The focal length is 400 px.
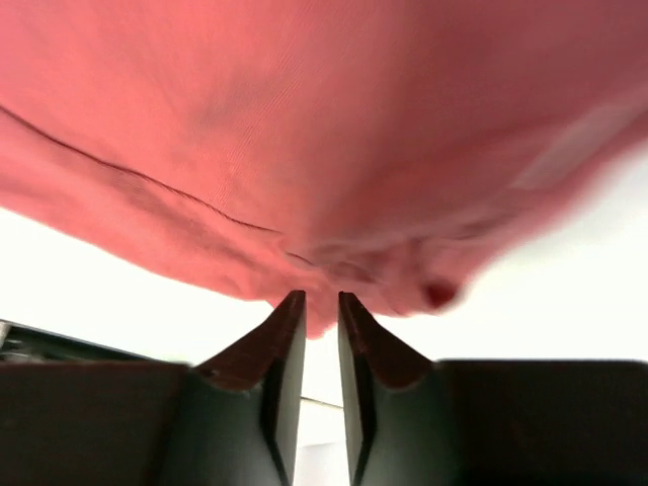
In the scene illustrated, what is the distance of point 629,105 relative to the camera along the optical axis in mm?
102

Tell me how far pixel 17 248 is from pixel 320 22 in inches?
6.86

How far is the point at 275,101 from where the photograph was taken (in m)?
0.106

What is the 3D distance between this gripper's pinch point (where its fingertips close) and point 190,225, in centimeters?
5.6

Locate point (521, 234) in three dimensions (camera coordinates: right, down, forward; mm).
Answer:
(72, -2, 142)

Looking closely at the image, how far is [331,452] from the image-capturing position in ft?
1.749

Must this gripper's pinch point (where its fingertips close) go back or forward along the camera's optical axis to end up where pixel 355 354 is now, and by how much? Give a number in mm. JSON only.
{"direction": "back", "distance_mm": 66}

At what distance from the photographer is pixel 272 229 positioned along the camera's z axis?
0.149 meters

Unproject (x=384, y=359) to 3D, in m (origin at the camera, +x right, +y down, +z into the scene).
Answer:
(0.013, 0.024, 0.079)

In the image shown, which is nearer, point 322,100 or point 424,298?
point 322,100

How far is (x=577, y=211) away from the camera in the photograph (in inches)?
5.43

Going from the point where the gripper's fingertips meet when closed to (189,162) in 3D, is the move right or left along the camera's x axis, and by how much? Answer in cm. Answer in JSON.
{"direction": "left", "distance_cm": 4.1}

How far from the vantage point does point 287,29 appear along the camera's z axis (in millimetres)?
90

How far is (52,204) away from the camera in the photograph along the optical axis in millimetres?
147

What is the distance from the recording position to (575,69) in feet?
0.310

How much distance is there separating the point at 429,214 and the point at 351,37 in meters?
0.063

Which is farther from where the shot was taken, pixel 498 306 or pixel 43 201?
pixel 498 306

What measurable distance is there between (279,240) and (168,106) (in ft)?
0.210

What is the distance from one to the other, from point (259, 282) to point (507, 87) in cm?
12.5

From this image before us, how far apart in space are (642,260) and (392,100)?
136 mm

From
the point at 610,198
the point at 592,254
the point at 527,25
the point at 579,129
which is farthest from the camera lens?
the point at 592,254

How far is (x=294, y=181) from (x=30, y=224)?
0.386 feet

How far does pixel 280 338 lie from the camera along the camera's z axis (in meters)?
0.093

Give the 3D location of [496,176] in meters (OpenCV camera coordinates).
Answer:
(0.053, -0.019, 0.119)

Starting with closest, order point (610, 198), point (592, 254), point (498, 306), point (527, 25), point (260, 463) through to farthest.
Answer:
1. point (260, 463)
2. point (527, 25)
3. point (610, 198)
4. point (592, 254)
5. point (498, 306)

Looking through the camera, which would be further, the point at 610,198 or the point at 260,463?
the point at 610,198

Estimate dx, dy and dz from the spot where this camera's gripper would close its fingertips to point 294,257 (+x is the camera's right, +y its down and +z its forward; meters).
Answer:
(-0.011, -0.014, 0.013)
